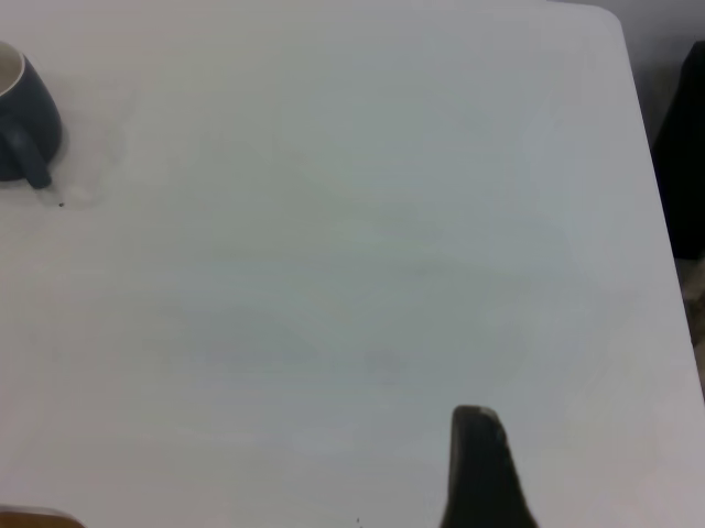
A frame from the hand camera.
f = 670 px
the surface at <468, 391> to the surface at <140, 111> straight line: 0.378m
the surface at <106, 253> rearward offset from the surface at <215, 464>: 0.079m
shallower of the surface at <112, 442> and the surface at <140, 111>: the surface at <112, 442>
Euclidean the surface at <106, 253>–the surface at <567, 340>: 0.363m
